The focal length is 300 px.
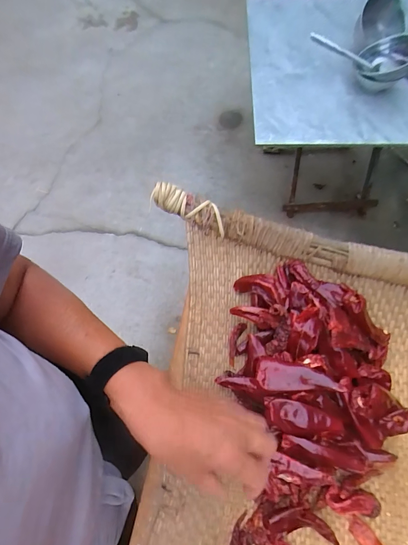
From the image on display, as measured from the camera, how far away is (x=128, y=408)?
0.792 feet

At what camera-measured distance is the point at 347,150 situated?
1585 mm

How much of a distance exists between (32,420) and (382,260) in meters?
0.42

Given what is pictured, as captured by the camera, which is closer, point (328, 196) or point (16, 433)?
point (16, 433)

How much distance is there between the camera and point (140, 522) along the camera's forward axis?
302 millimetres

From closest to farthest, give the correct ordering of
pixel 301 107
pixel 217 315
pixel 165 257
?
pixel 217 315, pixel 301 107, pixel 165 257

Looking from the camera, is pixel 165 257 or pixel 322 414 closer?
pixel 322 414

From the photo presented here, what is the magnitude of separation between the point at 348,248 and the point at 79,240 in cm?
119.0

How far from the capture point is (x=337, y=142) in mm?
937

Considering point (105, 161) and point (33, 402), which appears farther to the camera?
point (105, 161)

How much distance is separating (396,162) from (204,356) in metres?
1.75

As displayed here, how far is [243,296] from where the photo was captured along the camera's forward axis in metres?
0.43

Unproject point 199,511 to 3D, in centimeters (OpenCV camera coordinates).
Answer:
(-0.5, 27.1, 31.5)

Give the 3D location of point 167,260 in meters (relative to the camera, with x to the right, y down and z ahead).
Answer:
(-0.167, -0.046, 1.335)

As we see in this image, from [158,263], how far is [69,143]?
0.74m

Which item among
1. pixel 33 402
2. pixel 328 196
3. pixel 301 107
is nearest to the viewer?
pixel 33 402

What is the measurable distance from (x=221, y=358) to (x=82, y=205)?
3.991 feet

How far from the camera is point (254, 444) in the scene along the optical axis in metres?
0.26

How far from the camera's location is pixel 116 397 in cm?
24.6

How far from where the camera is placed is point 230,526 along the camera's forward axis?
0.32 meters

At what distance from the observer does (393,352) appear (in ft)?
1.41

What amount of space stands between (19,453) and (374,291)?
0.45m

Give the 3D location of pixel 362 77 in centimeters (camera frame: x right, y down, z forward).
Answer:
(49.0, -59.9, 102.0)
